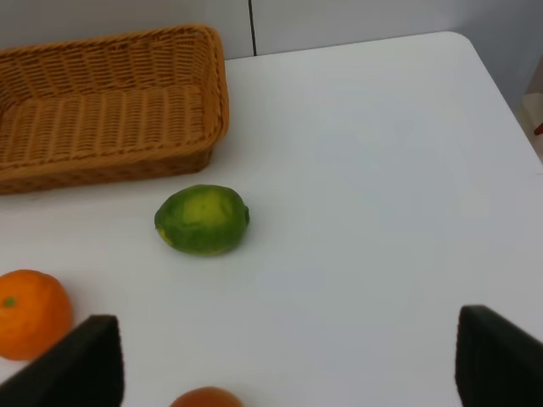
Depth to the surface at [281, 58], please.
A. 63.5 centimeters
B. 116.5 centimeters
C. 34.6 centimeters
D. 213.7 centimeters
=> A. 63.5 centimeters
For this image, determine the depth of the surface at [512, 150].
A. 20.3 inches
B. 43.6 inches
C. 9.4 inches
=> A. 20.3 inches
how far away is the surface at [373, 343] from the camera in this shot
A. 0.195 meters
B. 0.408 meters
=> B. 0.408 meters
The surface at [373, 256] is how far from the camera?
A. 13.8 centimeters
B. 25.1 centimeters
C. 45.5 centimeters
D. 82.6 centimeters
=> C. 45.5 centimeters
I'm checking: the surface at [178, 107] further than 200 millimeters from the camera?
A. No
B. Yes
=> B. Yes
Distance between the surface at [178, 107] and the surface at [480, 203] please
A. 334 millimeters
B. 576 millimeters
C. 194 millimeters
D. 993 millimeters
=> A. 334 millimeters
